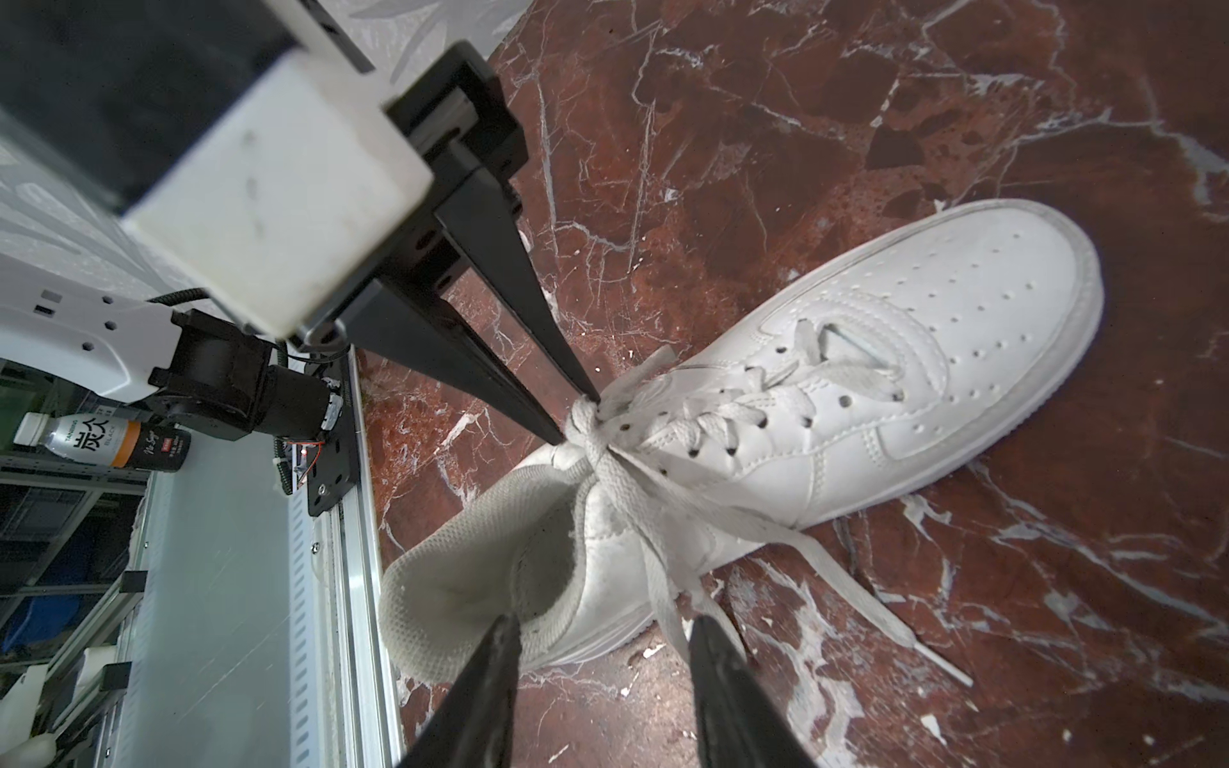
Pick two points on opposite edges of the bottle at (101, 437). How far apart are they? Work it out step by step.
Physical span: about 6.4 cm
Opposite edges: (99, 464), (104, 416)
Span in the image = sqrt((104 - 99)^2 + (464 - 416)^2) = 48 px
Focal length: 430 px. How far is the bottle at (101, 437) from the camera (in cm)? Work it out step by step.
Distance = focal length * physical span / span in the image = 430 * 6.4 / 48 = 57.3 cm
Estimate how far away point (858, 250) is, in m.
0.182
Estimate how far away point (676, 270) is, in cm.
28.0
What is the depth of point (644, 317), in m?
0.282
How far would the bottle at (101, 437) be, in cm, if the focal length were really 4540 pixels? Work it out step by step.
Distance = focal length * physical span / span in the image = 4540 * 6.4 / 48 = 605.3 cm
